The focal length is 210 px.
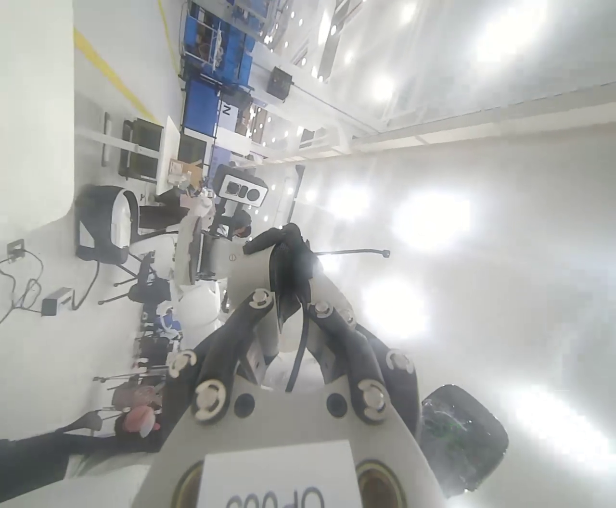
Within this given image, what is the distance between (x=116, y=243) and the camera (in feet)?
6.07

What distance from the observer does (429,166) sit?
13.028 feet

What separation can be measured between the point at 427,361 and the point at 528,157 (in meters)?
3.33

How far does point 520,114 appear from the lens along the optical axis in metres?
2.94

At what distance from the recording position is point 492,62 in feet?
10.60

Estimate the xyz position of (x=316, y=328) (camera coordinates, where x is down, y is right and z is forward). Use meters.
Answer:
(0.032, 0.009, 0.089)

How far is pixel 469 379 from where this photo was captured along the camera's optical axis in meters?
3.09

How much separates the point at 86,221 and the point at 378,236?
176.92 inches

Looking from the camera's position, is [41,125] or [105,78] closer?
[41,125]

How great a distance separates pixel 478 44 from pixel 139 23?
4.71 m

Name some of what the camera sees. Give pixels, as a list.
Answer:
- zip tie (351, 251)

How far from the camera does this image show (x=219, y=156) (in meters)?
5.81

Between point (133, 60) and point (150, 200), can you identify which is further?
point (150, 200)

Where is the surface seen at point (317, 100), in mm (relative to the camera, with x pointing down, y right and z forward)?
(-3647, 507, 5152)

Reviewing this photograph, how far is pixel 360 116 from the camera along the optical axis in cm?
512.5

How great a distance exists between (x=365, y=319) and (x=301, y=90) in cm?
541.8

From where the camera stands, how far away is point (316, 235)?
5948 millimetres

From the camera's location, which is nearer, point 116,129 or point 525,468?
point 116,129
